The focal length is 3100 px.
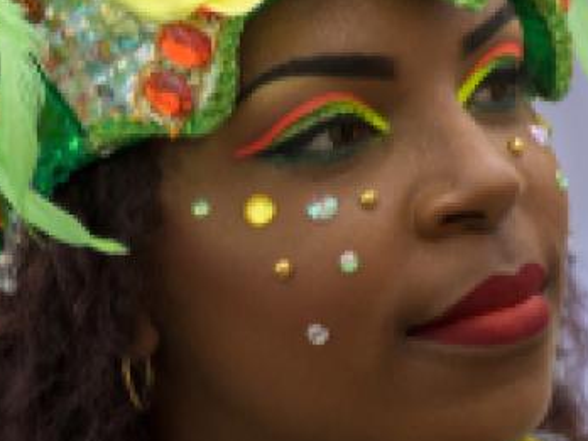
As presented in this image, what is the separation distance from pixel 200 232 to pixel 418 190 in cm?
19

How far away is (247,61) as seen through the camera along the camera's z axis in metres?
2.39

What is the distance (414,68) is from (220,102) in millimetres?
151

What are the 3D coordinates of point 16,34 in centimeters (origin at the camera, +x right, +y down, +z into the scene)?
(-21, -14, 238)

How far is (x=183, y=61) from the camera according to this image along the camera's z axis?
7.78 ft

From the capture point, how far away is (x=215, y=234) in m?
2.41

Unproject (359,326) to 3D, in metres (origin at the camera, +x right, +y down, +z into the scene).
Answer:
(0.05, 0.08, 2.34)

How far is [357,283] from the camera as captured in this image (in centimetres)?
234

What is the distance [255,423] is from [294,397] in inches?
3.5

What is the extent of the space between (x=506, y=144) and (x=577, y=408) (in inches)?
17.0

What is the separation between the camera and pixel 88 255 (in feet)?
8.23

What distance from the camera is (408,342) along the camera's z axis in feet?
7.71

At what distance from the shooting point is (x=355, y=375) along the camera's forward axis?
7.73ft

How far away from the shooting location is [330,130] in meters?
2.39

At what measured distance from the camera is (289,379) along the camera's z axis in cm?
239

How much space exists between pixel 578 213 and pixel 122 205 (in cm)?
306

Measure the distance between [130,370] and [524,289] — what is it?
372 mm

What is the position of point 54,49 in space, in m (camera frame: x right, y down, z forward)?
(-0.19, -0.13, 2.46)
